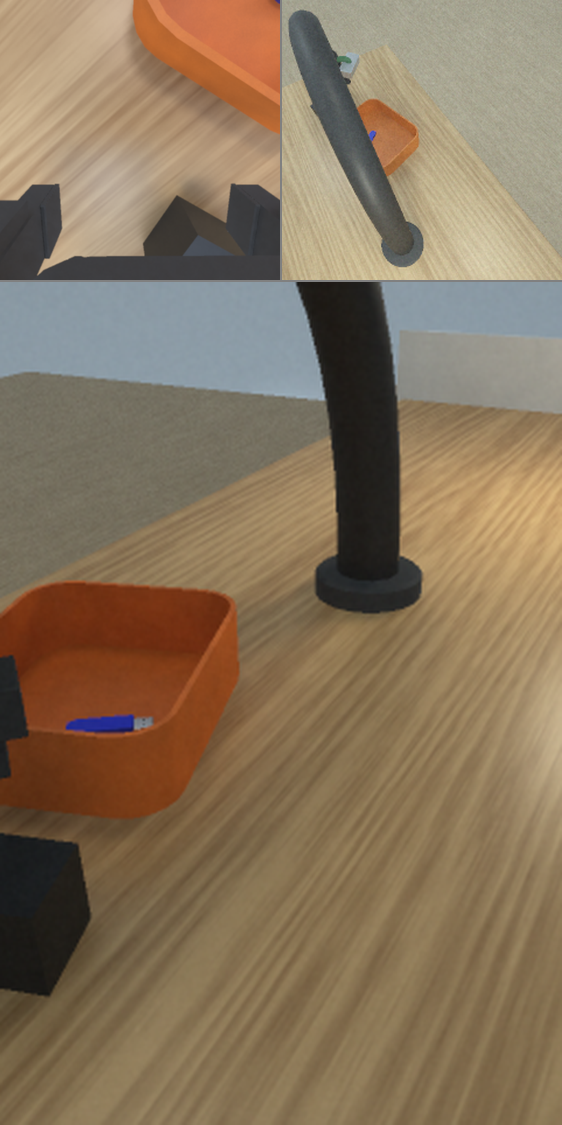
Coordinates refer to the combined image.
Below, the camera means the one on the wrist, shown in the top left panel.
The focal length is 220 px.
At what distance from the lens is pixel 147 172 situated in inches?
6.15

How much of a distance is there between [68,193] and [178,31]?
123mm

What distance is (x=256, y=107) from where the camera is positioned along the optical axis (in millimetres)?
121

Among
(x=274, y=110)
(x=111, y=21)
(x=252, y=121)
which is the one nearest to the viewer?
(x=274, y=110)

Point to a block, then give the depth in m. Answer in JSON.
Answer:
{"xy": [189, 233], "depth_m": 0.124}

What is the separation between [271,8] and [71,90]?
129mm

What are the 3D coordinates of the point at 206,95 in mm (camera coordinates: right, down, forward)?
(43, -28, 148)

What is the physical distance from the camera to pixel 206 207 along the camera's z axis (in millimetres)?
166

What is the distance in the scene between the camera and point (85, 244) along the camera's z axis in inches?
6.47

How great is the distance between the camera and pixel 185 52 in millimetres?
100

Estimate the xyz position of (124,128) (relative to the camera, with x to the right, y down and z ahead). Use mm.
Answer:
(-11, -8, 148)

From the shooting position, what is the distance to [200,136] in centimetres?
15.4

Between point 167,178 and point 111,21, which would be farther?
point 167,178

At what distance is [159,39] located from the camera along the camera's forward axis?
106 millimetres

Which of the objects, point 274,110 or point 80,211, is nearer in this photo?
point 274,110

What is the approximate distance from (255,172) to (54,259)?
0.159m

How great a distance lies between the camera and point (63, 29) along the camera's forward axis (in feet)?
0.434

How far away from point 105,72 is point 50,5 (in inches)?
1.95
